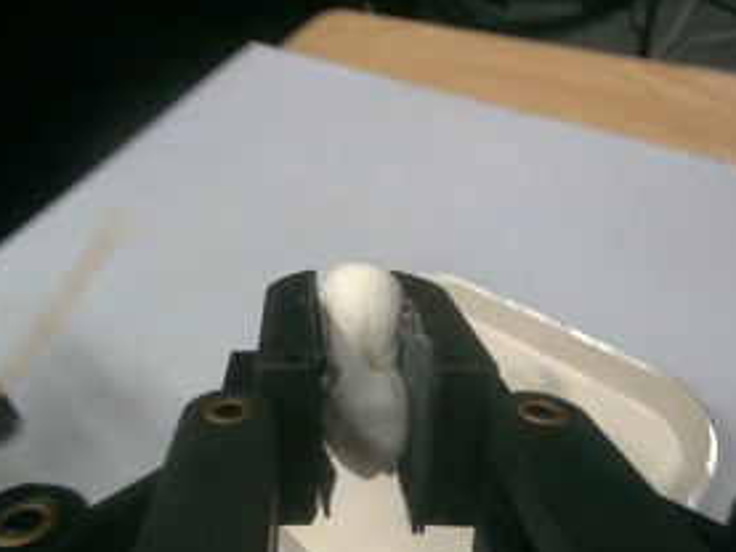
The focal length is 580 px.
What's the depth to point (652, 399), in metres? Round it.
about 0.24 m

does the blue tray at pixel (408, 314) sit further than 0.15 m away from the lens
not in view

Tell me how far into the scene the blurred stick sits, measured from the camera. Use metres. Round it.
about 0.38 m

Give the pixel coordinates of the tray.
(692, 433)

